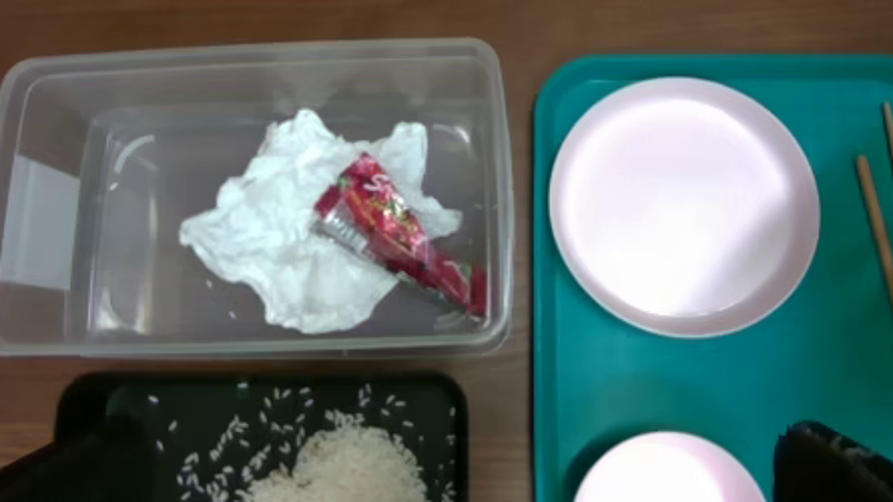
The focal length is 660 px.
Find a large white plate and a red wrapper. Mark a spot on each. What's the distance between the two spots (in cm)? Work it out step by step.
Large white plate: pixel (681, 177), depth ≈ 47.8 cm
Red wrapper: pixel (370, 221), depth ≈ 42.8 cm
Gap across the image ≈ 22.2 cm
Depth gap = 47.8 - 42.8 = 5.0 cm
Straight-line distance = √(gap across the image² + depth gap²) = √(22.2² + 5.0²) = 22.8 cm
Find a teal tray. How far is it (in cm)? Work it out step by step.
Position in the image: (811, 364)
Edge pixels: (721, 56), (771, 483)
Apparent span = √((771 - 721)² + (483 - 56)²) = 430 px
Actual span ≈ 30.4 cm
Depth = focal length × actual span / apparent span = 660 × 30.4 / 430 = 46.7 cm
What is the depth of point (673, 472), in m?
0.426
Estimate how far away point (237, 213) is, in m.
0.460
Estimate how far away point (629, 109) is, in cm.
48.4
